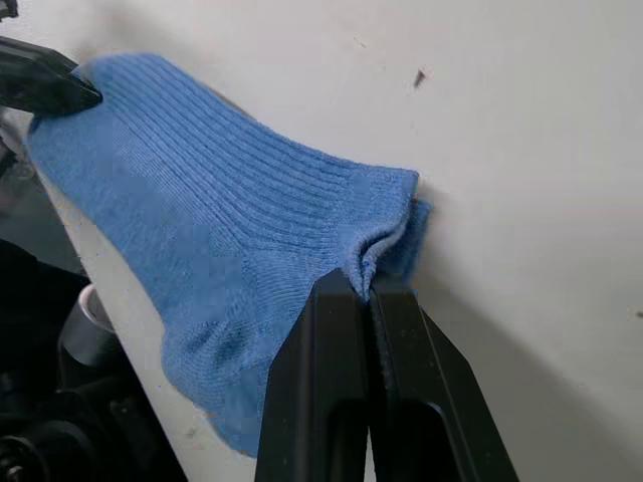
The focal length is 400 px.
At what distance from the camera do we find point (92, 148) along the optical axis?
189 mm

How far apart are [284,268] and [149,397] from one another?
0.10 meters

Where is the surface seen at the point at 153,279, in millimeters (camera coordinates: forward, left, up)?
(153, 66, -16)

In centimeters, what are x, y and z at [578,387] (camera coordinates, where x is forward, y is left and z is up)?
(9.8, -6.5, -3.7)

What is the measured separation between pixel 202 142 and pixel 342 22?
7.9 cm

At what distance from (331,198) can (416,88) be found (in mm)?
54

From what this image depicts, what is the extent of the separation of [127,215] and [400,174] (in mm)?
119

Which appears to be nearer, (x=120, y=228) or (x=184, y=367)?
(x=184, y=367)

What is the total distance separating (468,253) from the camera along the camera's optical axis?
0.11 meters

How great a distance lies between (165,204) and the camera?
159 millimetres

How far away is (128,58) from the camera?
0.615ft

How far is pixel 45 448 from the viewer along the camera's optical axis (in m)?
0.25

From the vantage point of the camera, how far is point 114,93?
189mm

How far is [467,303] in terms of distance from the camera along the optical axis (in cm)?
11.3

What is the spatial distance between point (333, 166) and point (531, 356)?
0.267ft

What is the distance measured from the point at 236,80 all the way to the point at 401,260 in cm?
12.6

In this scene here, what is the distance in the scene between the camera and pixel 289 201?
130 millimetres

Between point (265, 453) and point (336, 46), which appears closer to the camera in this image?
point (265, 453)

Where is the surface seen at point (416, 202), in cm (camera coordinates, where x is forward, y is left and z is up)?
(12.0, -2.9, 1.1)

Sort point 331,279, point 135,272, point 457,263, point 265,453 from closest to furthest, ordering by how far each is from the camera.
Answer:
point 265,453, point 331,279, point 457,263, point 135,272

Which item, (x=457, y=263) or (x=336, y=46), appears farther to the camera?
(x=336, y=46)

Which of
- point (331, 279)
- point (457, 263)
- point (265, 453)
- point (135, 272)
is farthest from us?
point (135, 272)

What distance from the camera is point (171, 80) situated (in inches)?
6.97
